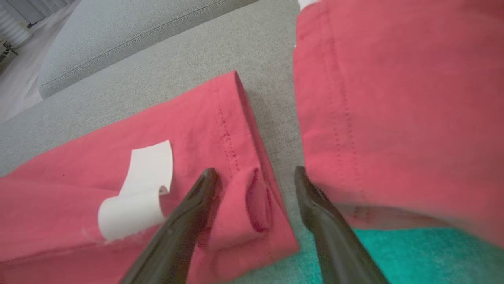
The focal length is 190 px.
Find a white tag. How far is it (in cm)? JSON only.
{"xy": [130, 213], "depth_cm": 9.2}
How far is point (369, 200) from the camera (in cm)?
6.8
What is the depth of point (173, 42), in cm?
22.7
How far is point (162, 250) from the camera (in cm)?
6.4
